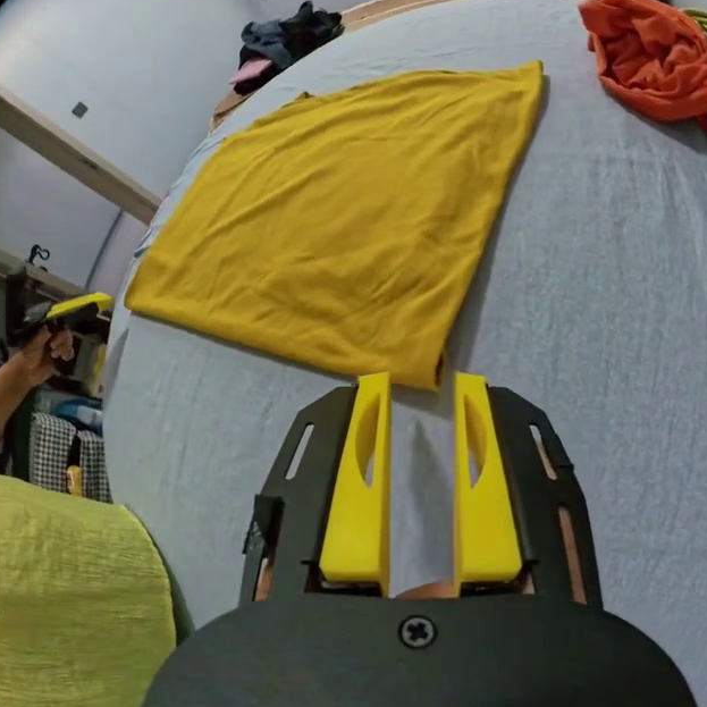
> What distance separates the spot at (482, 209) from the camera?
29.3cm
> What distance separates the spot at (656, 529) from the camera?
13.7cm
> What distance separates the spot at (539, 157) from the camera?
29.0cm
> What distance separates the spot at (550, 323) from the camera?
23.2cm
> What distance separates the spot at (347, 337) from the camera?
31.8cm
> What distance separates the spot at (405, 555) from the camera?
23.2cm
